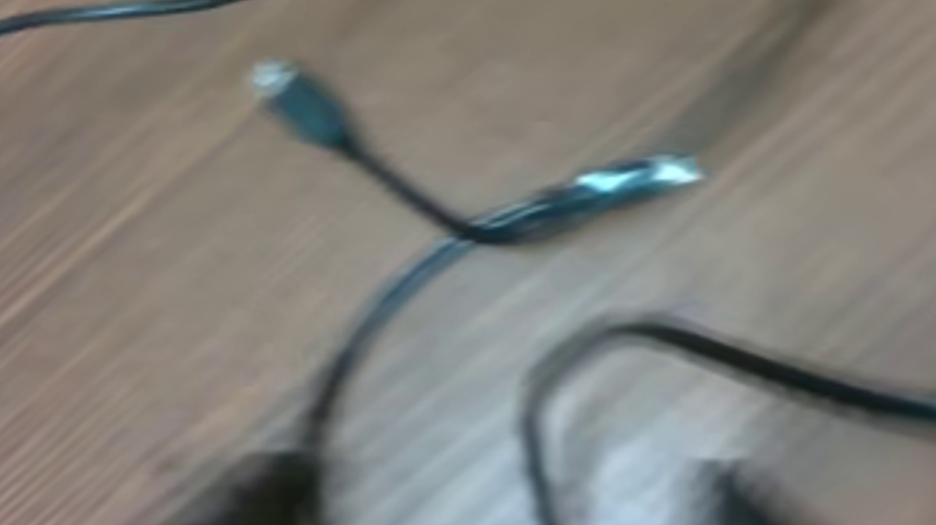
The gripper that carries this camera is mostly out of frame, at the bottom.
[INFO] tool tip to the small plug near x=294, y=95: 9.1 in
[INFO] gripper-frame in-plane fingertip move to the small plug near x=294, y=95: left: 3.0 in / down: 1.2 in
